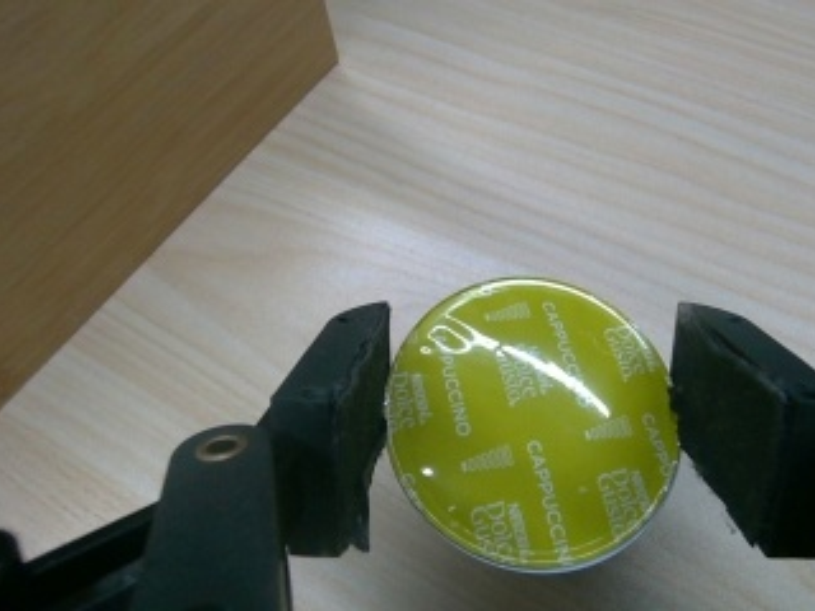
> Measured side to side, is the yellow-green capsule located at <531, 421> larger than 10 cm? Answer yes or no.
no
> Which is nearer to us in this shot, the table located at <770, 154> or the yellow-green capsule located at <531, 421>? Answer in a sentence.
Of the table located at <770, 154> and the yellow-green capsule located at <531, 421>, the one in front from the camera's view is the yellow-green capsule.
> What's the distance from my viewpoint to the wooden tea box located at <98, 164> in cm? Answer in a sentence.
From where the picture was taken, the wooden tea box located at <98, 164> is about 14 cm away.
